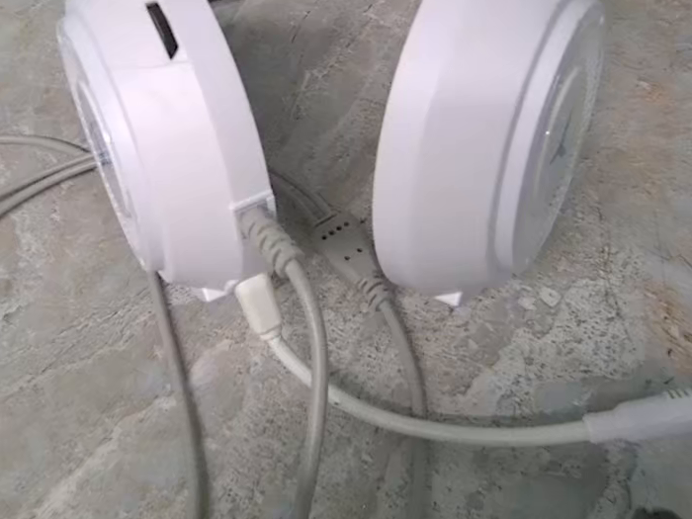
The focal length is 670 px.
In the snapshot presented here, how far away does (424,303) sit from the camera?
0.22 m

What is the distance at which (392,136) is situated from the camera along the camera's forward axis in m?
0.15

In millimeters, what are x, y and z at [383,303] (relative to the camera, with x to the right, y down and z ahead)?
(11, 12, 216)

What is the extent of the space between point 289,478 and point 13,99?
193 mm

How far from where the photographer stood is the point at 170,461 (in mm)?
191

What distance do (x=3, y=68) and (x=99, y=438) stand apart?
176mm

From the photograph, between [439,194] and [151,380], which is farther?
[151,380]

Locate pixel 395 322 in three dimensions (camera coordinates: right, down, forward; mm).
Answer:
(14, 17, 211)

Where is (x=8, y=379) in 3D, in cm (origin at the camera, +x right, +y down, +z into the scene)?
(-10.4, 3.4, 20.3)

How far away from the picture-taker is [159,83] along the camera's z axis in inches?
5.75

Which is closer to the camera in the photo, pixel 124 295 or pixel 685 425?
pixel 685 425

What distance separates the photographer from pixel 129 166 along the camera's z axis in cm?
15.5

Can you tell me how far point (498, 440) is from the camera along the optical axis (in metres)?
0.18

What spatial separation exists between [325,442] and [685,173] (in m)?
0.16

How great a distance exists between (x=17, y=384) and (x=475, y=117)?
154 millimetres

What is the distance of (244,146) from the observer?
152 mm

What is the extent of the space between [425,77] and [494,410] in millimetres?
96

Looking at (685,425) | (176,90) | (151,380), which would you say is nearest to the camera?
(176,90)

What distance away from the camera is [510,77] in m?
0.15

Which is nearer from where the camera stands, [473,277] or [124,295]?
[473,277]

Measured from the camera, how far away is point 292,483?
0.19 meters

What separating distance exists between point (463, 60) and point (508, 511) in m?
0.11

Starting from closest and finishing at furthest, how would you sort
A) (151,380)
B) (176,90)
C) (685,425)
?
(176,90) < (685,425) < (151,380)
